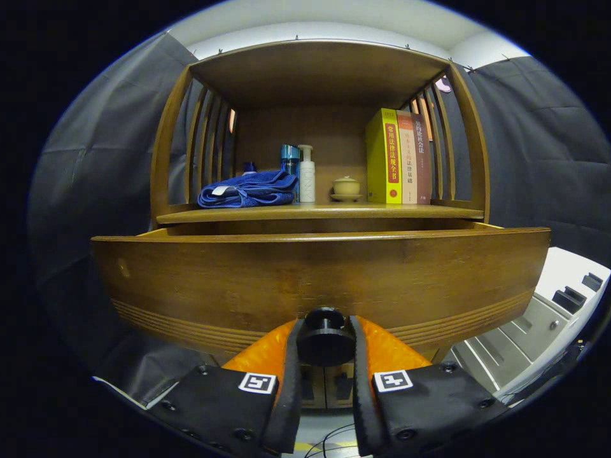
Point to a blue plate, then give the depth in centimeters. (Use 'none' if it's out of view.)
none
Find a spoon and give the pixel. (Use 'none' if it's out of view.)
none
